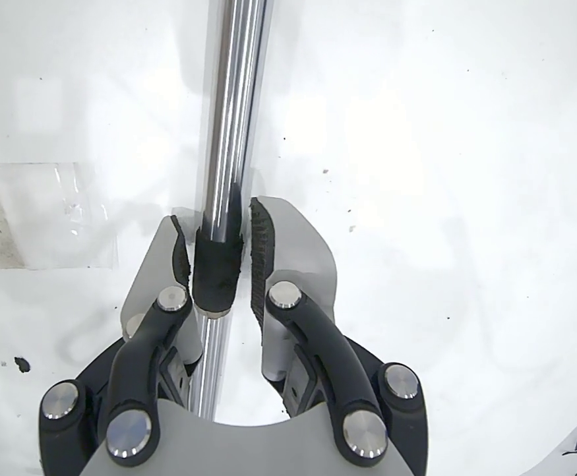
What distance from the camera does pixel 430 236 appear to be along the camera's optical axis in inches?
5.40

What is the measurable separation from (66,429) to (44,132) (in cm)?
9.1

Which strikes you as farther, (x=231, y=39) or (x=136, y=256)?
(x=136, y=256)

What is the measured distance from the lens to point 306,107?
10.5cm

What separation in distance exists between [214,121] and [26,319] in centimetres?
12.8

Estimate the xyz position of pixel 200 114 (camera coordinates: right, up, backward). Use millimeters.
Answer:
(-31, 41, -102)

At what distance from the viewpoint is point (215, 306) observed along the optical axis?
0.397 feet

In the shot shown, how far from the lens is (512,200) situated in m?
0.132

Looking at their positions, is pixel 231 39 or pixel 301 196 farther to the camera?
pixel 301 196

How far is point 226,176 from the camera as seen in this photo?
0.352ft

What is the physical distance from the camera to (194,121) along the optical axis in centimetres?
10.3

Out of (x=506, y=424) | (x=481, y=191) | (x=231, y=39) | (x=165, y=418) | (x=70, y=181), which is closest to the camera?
(x=165, y=418)

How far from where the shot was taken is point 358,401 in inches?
2.60

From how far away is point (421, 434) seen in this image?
6.8 cm

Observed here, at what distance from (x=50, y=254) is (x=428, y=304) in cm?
17.0

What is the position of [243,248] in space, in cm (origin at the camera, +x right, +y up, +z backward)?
(-2.0, -0.4, -12.8)

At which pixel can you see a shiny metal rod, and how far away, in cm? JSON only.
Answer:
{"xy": [242, 44], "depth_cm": 8.9}

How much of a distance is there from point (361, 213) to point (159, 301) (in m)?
0.082
